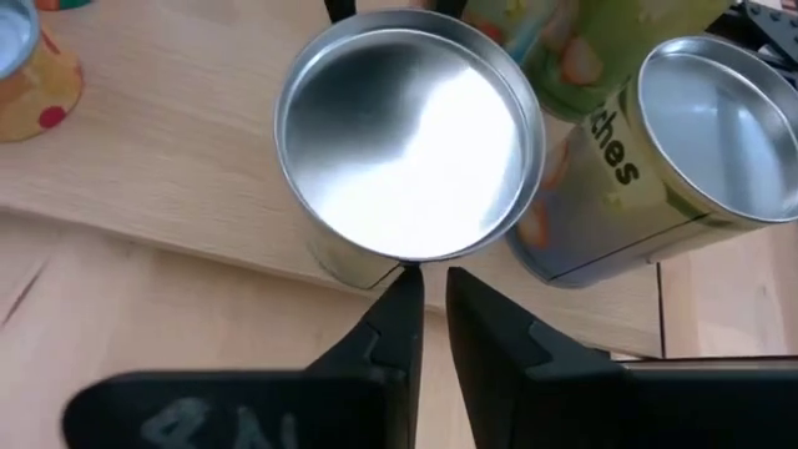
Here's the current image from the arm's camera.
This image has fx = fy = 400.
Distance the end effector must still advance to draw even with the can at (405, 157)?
0.006 meters
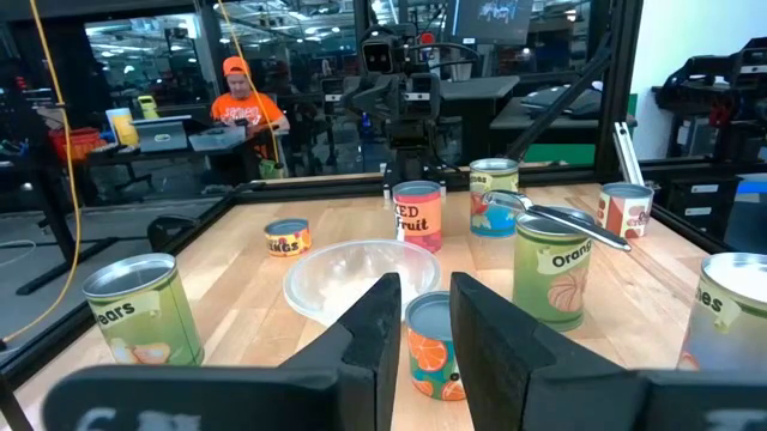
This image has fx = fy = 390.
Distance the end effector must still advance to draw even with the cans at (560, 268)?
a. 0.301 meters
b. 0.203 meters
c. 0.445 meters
b
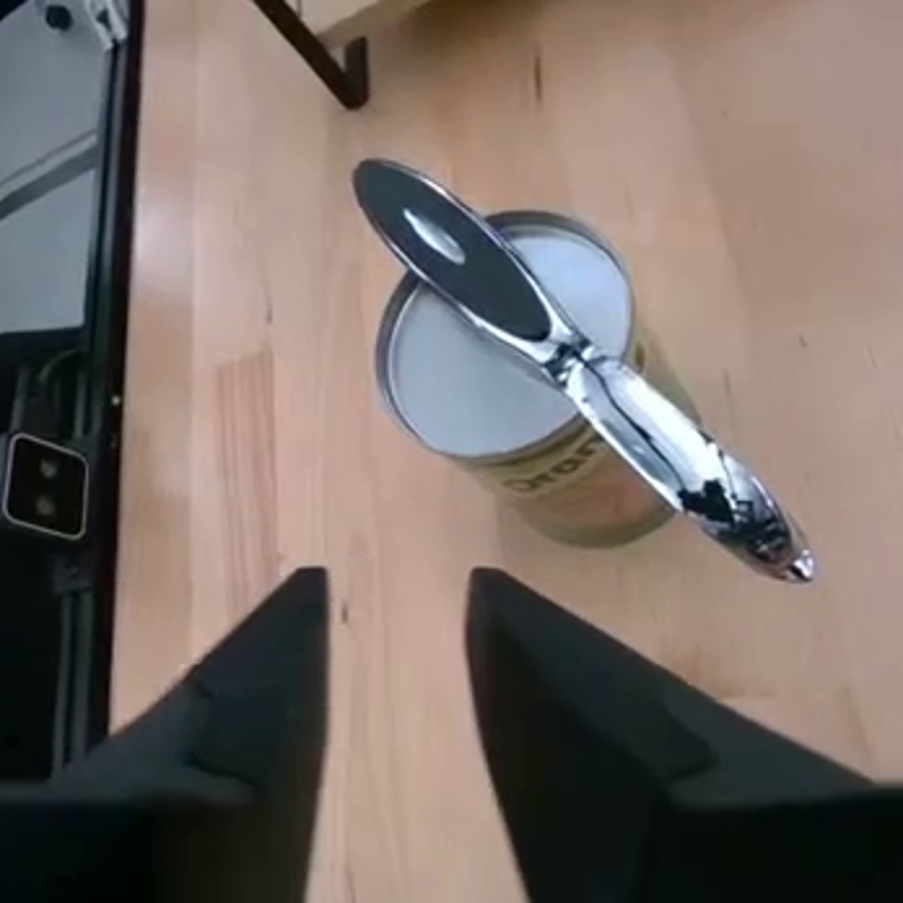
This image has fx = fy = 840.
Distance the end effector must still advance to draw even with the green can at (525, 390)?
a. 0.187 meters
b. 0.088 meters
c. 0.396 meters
b
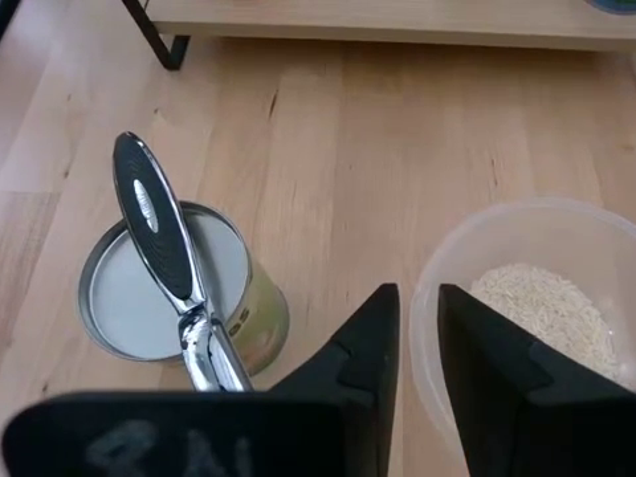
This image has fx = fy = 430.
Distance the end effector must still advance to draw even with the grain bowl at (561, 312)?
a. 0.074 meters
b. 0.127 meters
b
